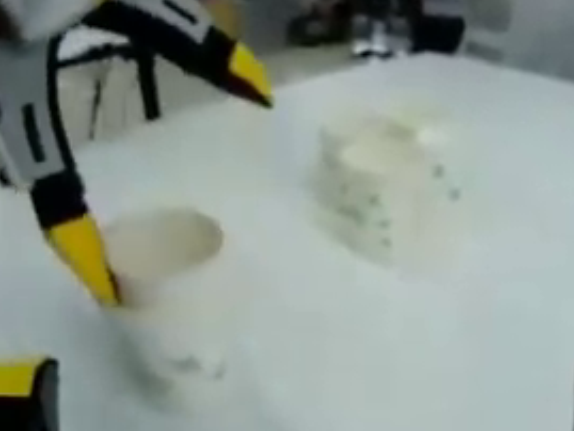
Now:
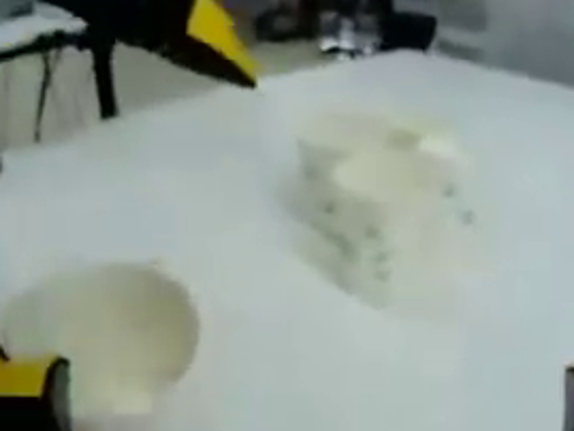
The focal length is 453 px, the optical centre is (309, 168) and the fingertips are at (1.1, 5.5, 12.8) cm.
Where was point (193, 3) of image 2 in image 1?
[234, 48]
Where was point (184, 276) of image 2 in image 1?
[224, 244]
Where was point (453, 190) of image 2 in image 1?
[466, 182]
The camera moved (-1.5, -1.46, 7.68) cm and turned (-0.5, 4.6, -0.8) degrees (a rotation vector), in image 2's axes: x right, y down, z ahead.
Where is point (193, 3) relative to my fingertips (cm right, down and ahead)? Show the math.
Same point in image 1: (234, 48)
Lens distortion: too large to triangulate
Depth ≈ 16.5 cm
Right of the camera ≈ -4.6 cm
Down from the camera ≈ -6.5 cm
Offset = (right, down, depth) - fingertips = (-4.6, -6.5, 16.5) - (1.1, 5.5, 12.8) = (-5.7, -12.0, 3.7) cm
Between the fingers? no
